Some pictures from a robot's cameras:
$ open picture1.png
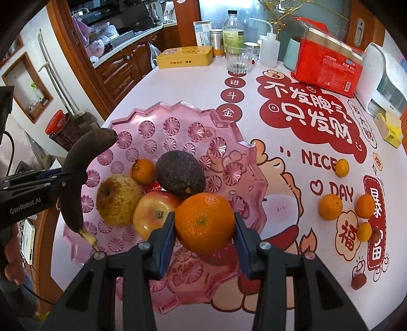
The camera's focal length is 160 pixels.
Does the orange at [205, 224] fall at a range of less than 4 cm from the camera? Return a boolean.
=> False
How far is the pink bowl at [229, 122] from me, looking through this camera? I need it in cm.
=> I'd say 18.9 cm.
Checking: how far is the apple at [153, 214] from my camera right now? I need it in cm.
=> 15.6 cm.
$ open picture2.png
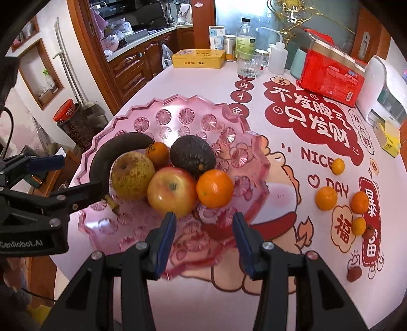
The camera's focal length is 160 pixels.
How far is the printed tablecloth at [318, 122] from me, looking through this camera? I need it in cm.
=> That's 30.7 cm.
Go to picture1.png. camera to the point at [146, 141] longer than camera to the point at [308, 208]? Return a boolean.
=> True
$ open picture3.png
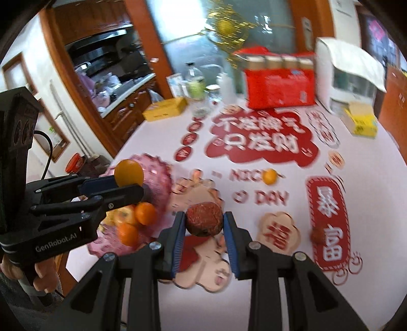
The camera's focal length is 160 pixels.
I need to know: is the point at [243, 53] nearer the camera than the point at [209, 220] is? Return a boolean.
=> False
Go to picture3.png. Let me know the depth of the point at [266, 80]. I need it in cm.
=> I'd estimate 41.6 cm.
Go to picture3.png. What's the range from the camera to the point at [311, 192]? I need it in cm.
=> 27.3 cm from the camera.
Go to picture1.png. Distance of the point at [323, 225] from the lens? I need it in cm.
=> Estimated at 18.1 cm.
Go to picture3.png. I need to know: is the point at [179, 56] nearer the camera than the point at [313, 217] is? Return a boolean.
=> False
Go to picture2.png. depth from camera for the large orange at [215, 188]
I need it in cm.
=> 16.8 cm, roughly.
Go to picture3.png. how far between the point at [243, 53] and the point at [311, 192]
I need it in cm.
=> Estimated: 46.1 cm.
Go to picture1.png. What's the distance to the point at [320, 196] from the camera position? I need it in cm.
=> I'd estimate 20.2 cm.
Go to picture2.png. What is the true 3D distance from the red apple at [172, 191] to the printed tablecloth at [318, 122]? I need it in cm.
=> I'd say 39.0 cm.
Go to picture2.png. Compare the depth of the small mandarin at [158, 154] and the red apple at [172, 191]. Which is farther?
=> The farther one is the small mandarin.
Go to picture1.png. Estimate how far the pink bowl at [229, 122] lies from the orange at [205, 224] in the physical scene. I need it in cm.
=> 13.9 cm or so.
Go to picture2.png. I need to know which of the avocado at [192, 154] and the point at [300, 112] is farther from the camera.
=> The point at [300, 112] sits farther back.
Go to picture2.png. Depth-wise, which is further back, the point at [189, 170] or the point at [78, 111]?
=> I think the point at [78, 111].
